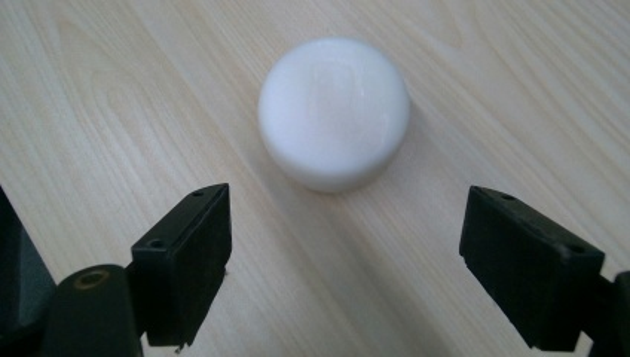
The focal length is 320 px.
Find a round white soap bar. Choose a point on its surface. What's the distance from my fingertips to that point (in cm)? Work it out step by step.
Where the fingertips would meet: pixel (340, 197), depth: about 11.2 cm
Round white soap bar: pixel (333, 103), depth: about 13.0 cm
Forward = object depth - fingertip depth = 13.0 - 11.2 = 1.8 cm
Right of the fingertips: about -0.1 cm
Down from the fingertips: about -3.6 cm
Total distance = sqrt(forward^2 + right^2 + down^2) = sqrt(1.8^2 + (-0.1)^2 + (-3.6)^2) = 4.0 cm
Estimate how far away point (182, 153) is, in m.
0.166
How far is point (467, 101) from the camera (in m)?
0.168
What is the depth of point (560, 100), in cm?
16.8
